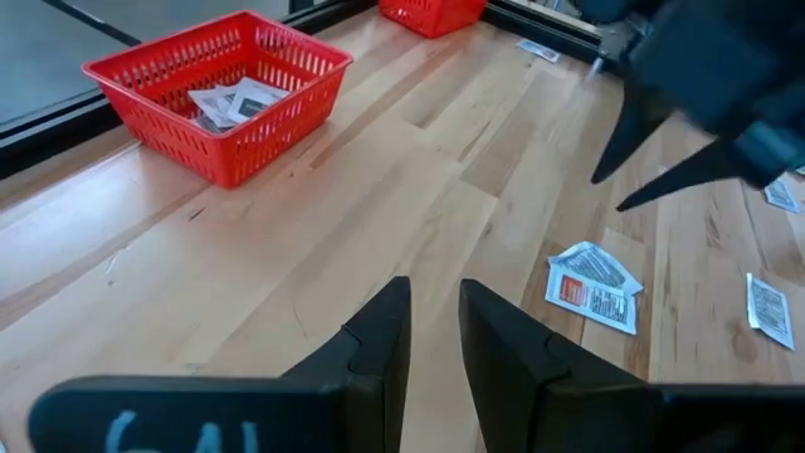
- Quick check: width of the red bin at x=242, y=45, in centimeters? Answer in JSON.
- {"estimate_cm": 14.9}
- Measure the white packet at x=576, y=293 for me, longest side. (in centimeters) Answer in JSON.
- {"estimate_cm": 6.5}
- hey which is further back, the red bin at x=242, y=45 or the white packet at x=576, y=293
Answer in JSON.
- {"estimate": "red bin"}
